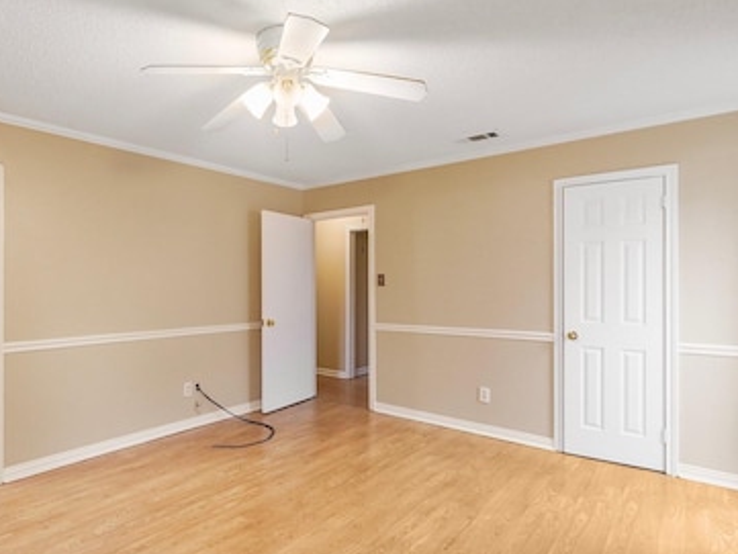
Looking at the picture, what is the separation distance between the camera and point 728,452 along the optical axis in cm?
319

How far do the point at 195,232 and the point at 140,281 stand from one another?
698mm

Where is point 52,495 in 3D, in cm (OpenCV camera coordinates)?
(-194, 133, 259)

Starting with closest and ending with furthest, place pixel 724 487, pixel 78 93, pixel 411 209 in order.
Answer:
pixel 78 93 → pixel 724 487 → pixel 411 209

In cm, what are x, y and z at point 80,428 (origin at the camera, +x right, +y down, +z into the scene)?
(-212, 111, 315)

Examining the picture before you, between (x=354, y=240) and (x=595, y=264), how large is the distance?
360 centimetres

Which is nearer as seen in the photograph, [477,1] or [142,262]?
[477,1]

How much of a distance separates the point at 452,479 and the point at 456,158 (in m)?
2.60

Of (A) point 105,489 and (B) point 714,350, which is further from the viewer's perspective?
(B) point 714,350

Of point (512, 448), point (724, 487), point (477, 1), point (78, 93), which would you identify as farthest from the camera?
point (512, 448)

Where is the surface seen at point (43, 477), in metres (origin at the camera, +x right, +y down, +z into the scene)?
(-2.17, 1.33, 2.83)

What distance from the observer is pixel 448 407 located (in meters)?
4.24

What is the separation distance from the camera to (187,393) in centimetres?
394

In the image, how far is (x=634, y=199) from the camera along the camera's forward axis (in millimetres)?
3479

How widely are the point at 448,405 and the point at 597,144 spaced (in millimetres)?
2390

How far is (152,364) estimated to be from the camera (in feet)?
12.0

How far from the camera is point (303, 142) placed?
365 centimetres

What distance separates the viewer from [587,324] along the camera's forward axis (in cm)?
363

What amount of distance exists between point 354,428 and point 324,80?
298 cm

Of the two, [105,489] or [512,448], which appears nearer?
[105,489]

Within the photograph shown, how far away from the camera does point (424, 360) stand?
14.4 ft

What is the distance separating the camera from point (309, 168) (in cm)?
447

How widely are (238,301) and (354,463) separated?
6.55 feet
